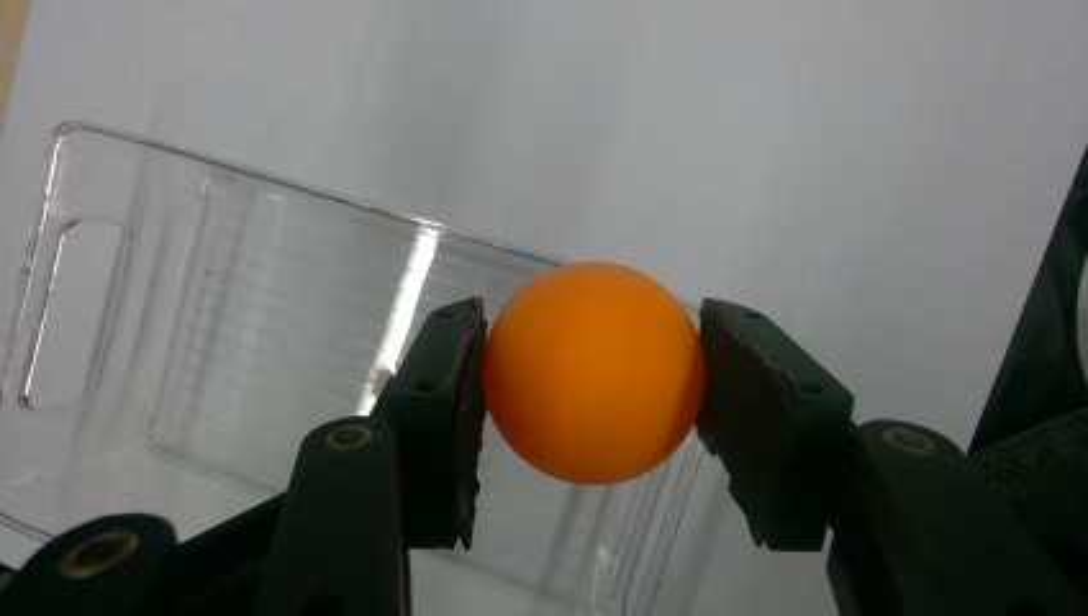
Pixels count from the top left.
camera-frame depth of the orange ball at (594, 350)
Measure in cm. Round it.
8 cm.
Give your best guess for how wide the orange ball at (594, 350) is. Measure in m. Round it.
Maybe 0.03 m.
